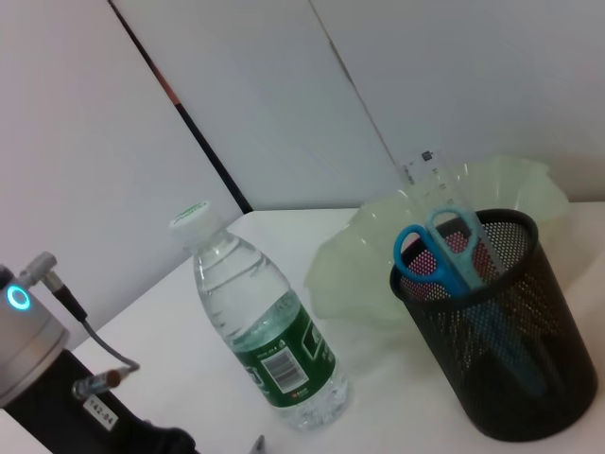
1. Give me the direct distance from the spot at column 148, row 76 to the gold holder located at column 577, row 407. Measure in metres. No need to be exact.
gold holder not found
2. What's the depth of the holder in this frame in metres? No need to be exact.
0.30
